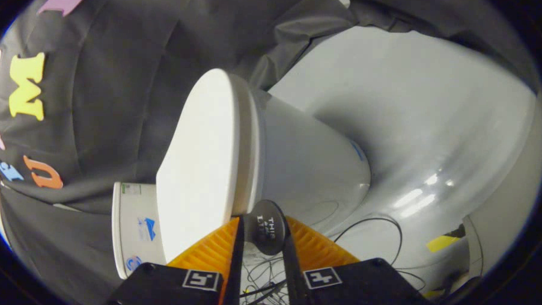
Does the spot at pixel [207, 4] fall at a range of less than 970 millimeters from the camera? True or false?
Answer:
true
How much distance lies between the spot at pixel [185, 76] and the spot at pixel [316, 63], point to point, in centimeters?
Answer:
approximately 60.3 centimeters
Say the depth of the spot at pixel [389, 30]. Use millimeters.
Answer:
approximately 430 millimeters
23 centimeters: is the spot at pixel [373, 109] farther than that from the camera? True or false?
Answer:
true
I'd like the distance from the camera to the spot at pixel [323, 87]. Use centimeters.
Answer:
approximately 64.1 centimeters
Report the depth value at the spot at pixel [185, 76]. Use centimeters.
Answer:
approximately 79.2 centimeters
